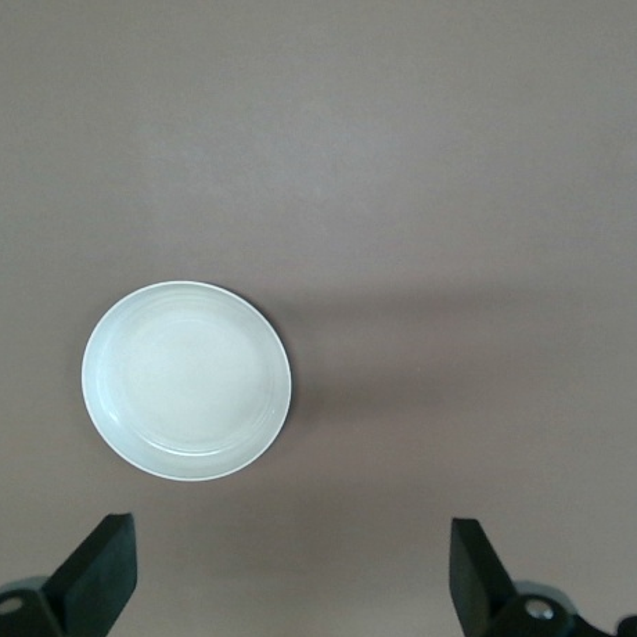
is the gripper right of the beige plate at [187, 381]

Yes

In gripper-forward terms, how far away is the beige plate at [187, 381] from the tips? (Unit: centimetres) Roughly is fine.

Approximately 37 cm

